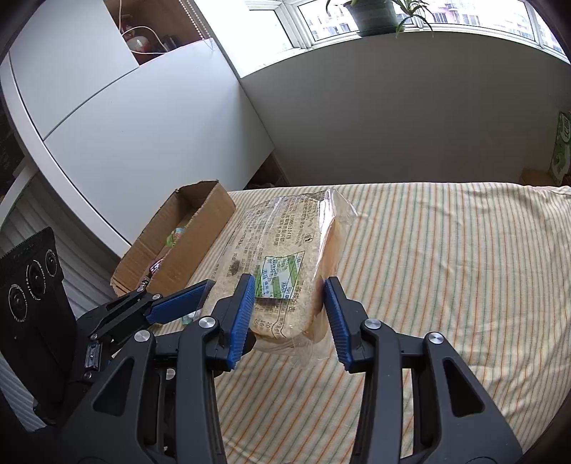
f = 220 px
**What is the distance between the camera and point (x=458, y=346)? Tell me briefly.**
Estimated at 5 inches.

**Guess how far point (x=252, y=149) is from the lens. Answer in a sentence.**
That's 29 inches.

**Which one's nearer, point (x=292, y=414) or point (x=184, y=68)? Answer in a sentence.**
That's point (x=292, y=414).

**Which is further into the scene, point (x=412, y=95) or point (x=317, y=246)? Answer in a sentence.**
I'd go with point (x=412, y=95).

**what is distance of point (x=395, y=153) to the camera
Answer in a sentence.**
The camera is 25 inches from point (x=395, y=153).

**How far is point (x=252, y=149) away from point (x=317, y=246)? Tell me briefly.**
Estimated: 28 inches.

